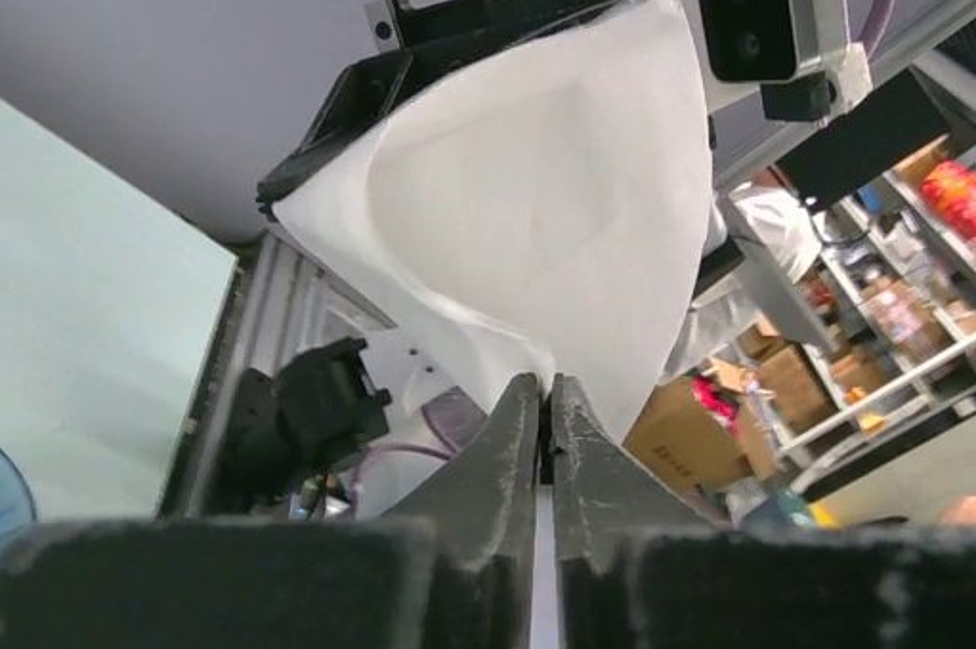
Left/right offset of the thin white paper coffee filter at pixel (453, 188) with respect to the end effector?
=> left 0.021 m
Find the distance between the thin white paper coffee filter at pixel (453, 188) and the camera.
=> 0.173 m
